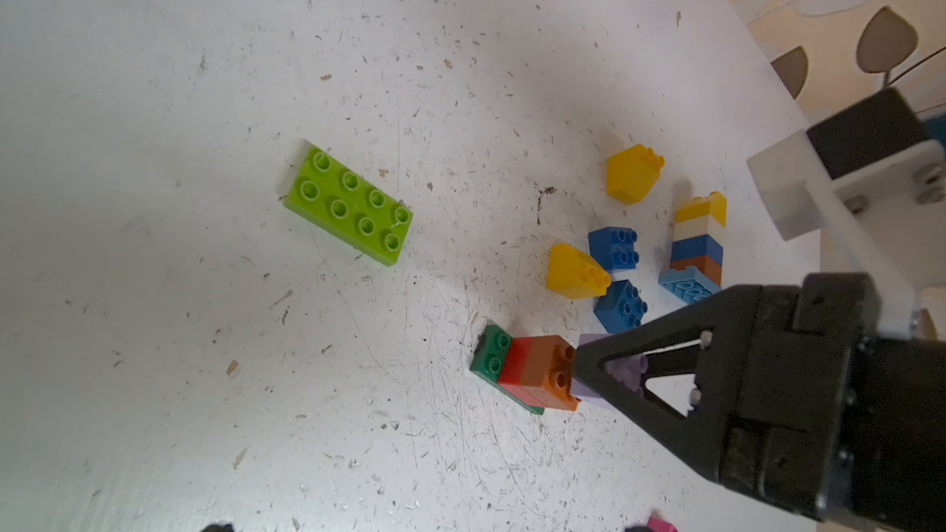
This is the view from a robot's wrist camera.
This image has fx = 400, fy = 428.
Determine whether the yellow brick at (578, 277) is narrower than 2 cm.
No
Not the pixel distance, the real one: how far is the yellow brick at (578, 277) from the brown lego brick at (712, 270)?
Around 18 cm
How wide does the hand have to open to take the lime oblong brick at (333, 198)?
Around 3 cm
